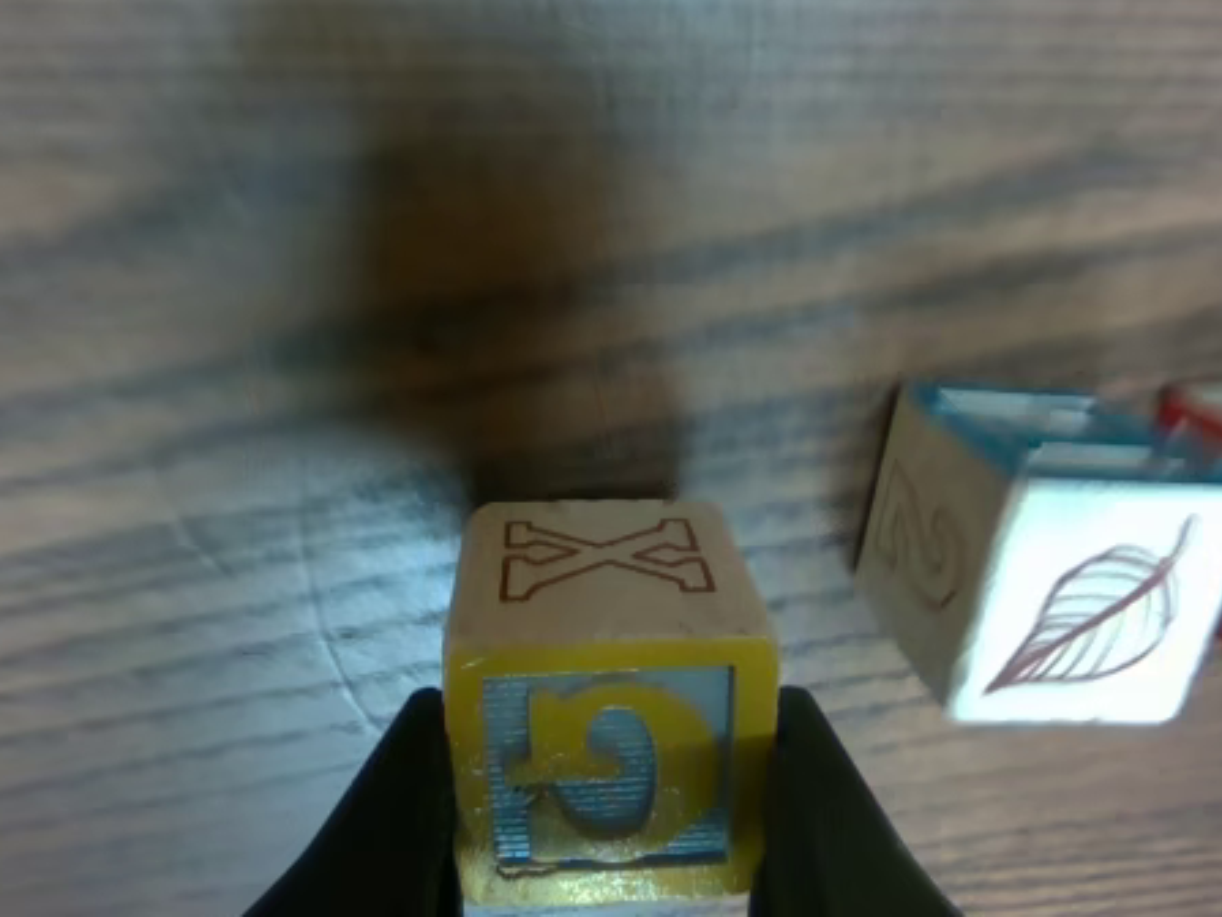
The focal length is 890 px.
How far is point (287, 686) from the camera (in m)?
0.124
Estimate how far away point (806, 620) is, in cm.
12.9
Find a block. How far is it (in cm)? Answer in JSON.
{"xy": [612, 656], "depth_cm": 7.8}
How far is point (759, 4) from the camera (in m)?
0.097
